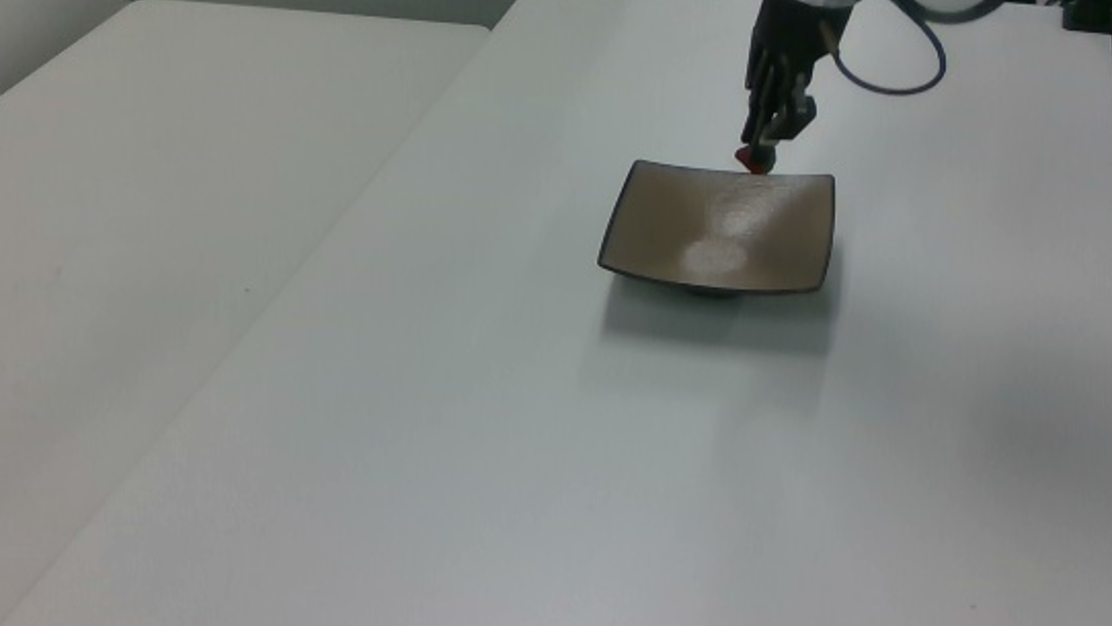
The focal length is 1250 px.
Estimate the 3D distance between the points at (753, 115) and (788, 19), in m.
0.140
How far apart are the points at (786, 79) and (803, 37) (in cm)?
4.3
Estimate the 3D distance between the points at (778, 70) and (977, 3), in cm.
22.8
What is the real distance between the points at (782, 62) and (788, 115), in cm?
5.1
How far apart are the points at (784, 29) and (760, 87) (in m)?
0.098
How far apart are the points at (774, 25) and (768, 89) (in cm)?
6.8
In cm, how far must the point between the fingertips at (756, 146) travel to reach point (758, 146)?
2.5
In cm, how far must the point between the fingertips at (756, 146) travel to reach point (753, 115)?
3.1
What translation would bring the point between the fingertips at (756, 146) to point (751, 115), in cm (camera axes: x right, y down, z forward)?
-0.7, -2.7, -1.3
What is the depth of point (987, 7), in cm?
90.7
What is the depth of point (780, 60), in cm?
110.7
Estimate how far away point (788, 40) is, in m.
1.067
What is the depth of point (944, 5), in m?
0.904
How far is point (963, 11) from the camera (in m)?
0.907
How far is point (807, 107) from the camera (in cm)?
108.4
